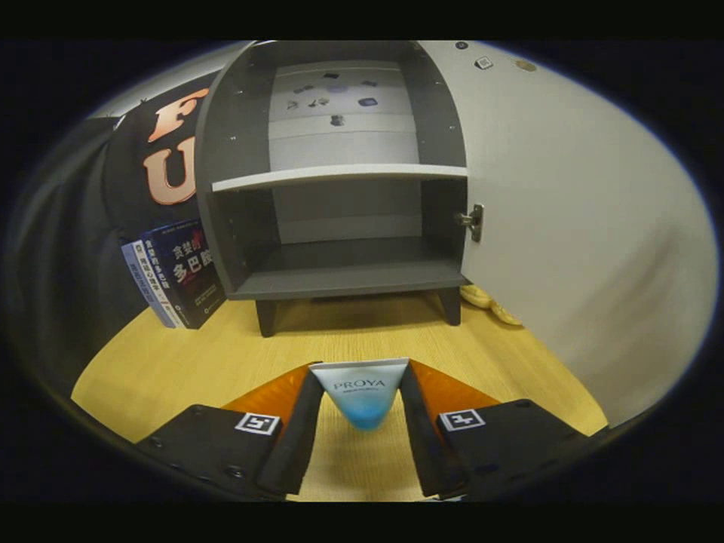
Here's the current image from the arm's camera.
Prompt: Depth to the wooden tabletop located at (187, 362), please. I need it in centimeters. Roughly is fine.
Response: Depth: 20 cm.

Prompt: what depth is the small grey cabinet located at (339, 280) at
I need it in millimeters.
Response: Around 233 mm.

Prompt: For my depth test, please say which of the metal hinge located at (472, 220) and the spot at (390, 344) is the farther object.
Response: The spot at (390, 344) lies farther out.

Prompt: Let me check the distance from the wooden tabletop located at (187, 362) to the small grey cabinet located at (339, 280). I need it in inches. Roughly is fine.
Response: 8 in

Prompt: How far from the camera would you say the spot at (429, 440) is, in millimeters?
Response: 65 mm, roughly.

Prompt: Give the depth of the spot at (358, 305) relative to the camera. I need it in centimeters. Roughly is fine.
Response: The spot at (358, 305) sits about 30 cm away.

